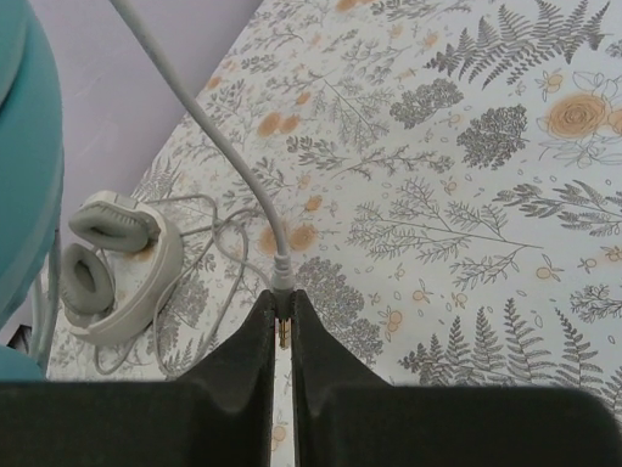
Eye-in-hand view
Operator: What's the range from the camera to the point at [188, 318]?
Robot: From where the picture was taken, the point at [188, 318] is about 524mm away.
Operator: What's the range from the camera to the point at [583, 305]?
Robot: From where the picture was taken, the point at [583, 305] is about 296mm away.
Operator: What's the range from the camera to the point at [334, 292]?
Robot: From where the picture was taken, the point at [334, 292] is about 418mm away.
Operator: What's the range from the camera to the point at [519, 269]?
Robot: From where the picture was taken, the point at [519, 269] is about 331mm away.
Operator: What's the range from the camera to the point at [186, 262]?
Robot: From where the picture was taken, the point at [186, 262] is about 578mm away.
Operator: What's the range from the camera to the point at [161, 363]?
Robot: From where the picture was taken, the point at [161, 363] is about 512mm away.
